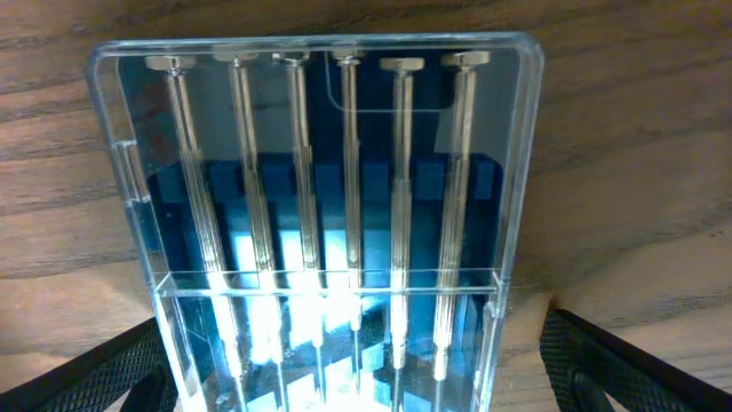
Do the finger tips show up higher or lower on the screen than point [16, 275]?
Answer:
Lower.
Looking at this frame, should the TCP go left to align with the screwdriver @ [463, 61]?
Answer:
Nope.
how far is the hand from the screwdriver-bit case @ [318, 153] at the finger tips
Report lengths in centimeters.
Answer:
5 cm.
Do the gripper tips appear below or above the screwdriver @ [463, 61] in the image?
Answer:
Below.
